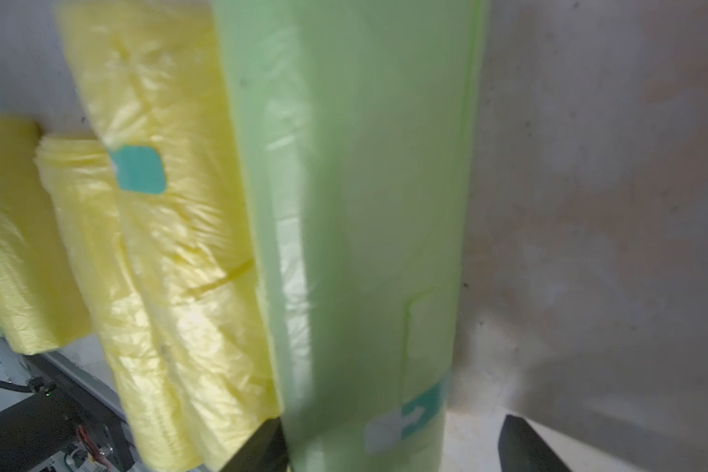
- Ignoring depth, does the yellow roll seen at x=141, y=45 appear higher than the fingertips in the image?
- yes
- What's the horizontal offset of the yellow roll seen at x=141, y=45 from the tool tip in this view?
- left: 50 mm
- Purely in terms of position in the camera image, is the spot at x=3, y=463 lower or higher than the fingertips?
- lower
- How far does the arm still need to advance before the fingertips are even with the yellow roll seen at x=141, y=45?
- 7 mm
